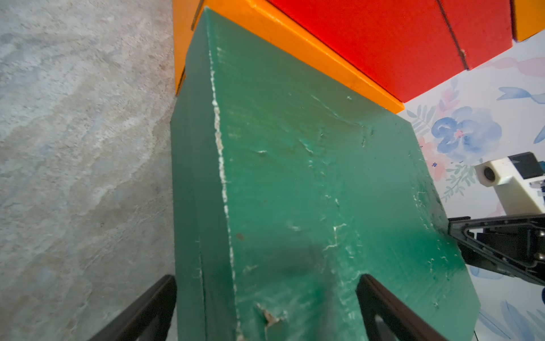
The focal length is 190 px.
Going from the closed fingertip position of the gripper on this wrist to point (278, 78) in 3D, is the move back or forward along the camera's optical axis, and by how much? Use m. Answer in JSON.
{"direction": "forward", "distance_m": 0.035}

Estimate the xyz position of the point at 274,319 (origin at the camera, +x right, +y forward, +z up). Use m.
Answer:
(0.002, 0.078, -0.056)

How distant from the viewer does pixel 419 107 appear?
648 mm

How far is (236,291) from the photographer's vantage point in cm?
7.3

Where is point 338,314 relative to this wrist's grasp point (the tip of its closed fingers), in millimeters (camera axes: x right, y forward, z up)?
(36, 5, -18)

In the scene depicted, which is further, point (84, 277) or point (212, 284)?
point (84, 277)

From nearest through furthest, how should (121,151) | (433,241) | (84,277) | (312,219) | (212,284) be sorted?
(212,284), (312,219), (84,277), (121,151), (433,241)

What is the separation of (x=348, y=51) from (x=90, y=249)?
0.279 metres

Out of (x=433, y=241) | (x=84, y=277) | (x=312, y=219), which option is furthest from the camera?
(x=433, y=241)

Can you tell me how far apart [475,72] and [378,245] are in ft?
2.376

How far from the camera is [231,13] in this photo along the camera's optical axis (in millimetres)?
139

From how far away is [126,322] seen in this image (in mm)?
64

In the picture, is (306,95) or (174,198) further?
(174,198)

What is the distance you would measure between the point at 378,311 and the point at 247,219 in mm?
64

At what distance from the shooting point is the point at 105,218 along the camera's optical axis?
0.476ft

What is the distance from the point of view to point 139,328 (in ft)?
0.223

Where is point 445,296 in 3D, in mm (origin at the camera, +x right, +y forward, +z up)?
(178, 192, -115)

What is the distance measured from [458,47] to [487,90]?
501mm

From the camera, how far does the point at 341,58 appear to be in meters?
0.205

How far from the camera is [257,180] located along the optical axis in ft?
0.311

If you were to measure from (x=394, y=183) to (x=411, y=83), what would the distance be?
0.527 ft

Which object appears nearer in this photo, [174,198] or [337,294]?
[337,294]

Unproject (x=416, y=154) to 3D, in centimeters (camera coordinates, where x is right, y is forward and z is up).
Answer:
(21.1, 27.3, 2.6)

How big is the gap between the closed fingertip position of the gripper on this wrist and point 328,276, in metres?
0.033

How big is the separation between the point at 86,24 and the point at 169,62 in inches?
2.78

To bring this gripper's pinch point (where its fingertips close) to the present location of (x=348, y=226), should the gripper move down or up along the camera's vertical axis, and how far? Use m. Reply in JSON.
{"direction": "up", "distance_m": 0.018}

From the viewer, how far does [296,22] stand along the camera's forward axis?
16.4cm
